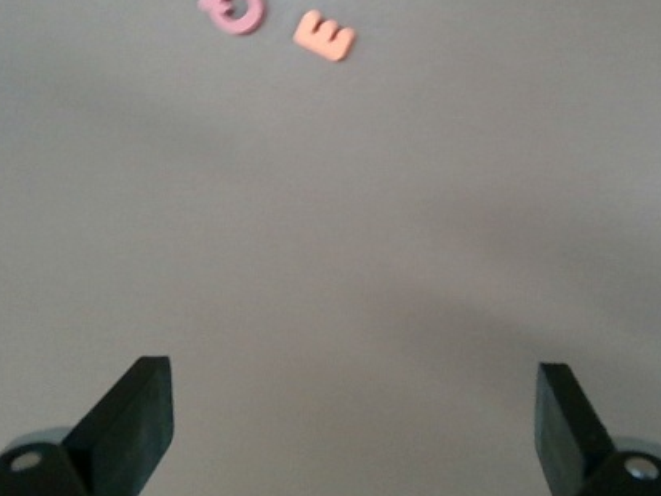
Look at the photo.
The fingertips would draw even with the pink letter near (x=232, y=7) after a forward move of 23.5 cm.
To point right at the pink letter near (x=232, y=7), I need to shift 9.1 cm to the left and 13.6 cm up.
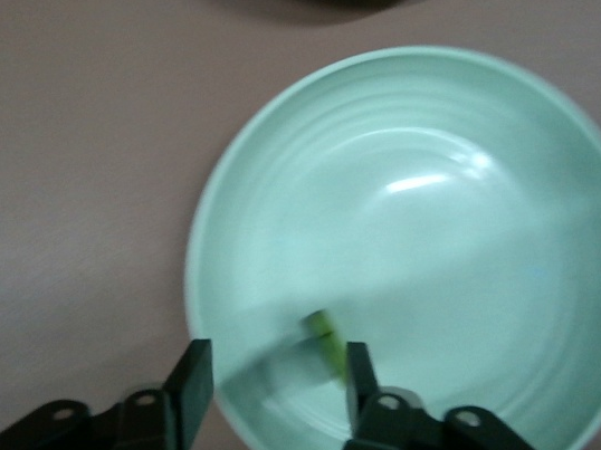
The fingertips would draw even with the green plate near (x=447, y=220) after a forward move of 4.9 cm.
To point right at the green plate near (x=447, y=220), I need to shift 7.9 cm to the right and 5.4 cm up.
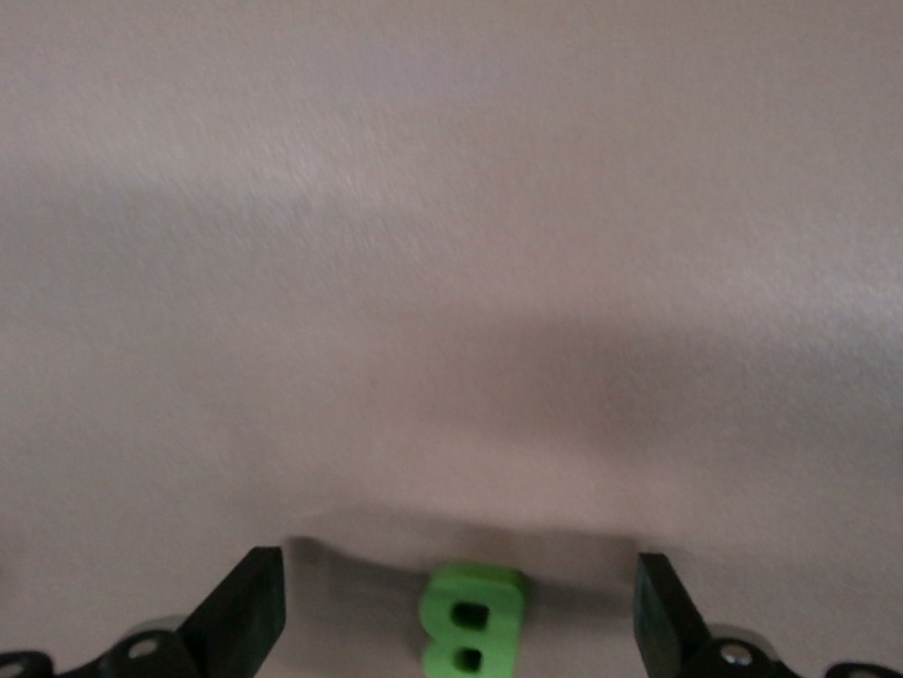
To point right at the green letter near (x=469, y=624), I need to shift 0.3 cm to the right and 0.4 cm down.
